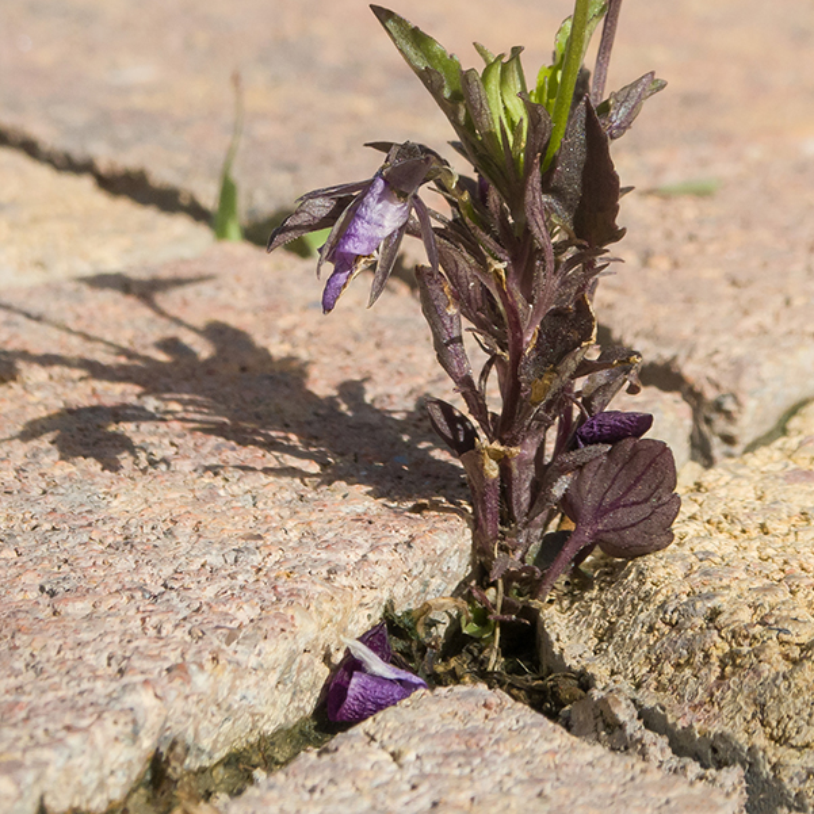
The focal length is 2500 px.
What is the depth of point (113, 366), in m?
0.22
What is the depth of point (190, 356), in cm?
22.4
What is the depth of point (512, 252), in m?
0.19
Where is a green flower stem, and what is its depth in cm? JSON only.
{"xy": [576, 25], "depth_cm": 17.7}
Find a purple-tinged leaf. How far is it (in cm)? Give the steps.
Location: (450, 344)
Endpoints: (427, 268), (473, 444)
Size in pixels = √((473 - 427)² + (444 - 268)²) = 182 px
Real size ≈ 1.4 cm
Depth = focal length · real size / size in pixels = 2500 · 1.4 / 182 = 19.2 cm
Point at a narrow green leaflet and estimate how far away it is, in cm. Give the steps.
Location: (226, 182)
Endpoints: (225, 239), (237, 72)
Size in pixels = √((237 - 225)² + (239 - 72)²) = 167 px
Real size ≈ 1.7 cm
Depth = focal length · real size / size in pixels = 2500 · 1.7 / 167 = 25.4 cm
